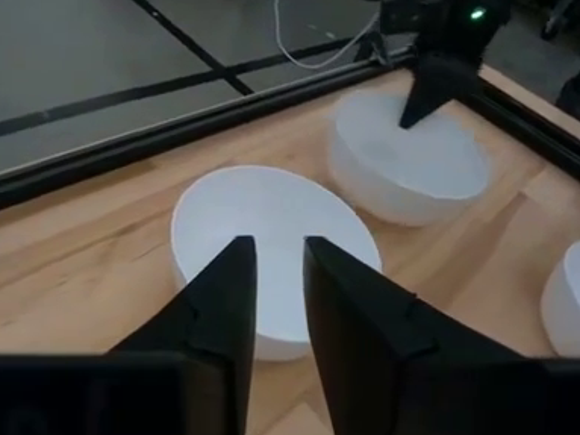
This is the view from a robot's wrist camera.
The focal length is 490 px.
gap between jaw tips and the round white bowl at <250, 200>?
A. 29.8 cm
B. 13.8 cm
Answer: A
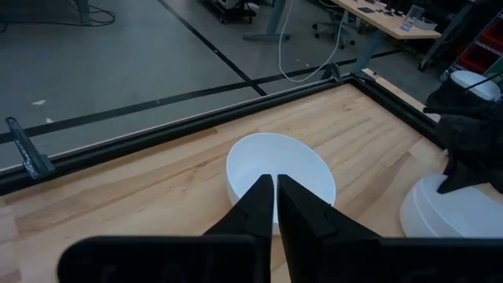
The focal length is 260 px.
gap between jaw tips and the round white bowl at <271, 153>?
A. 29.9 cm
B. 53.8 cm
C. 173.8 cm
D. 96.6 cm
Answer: A
